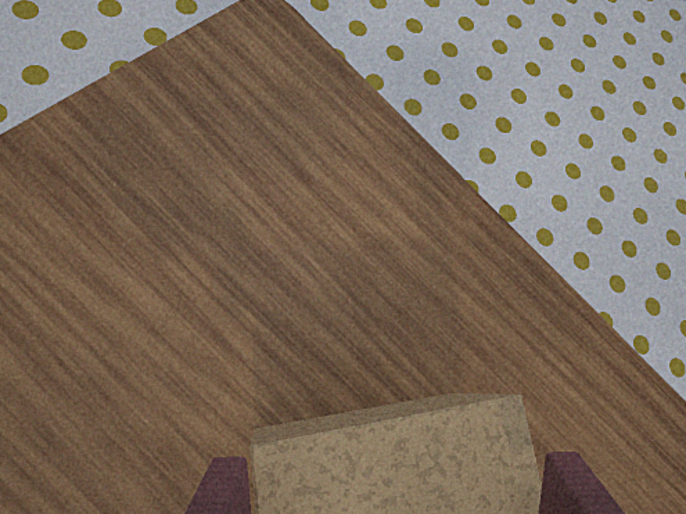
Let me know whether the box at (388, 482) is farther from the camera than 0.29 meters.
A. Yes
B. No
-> B
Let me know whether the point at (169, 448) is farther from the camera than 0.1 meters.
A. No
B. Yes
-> B
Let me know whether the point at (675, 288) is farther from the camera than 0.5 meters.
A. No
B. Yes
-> A
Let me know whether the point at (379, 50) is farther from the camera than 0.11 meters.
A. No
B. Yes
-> B
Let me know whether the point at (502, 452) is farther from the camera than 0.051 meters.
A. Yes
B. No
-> A
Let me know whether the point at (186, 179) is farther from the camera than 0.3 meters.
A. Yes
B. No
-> B
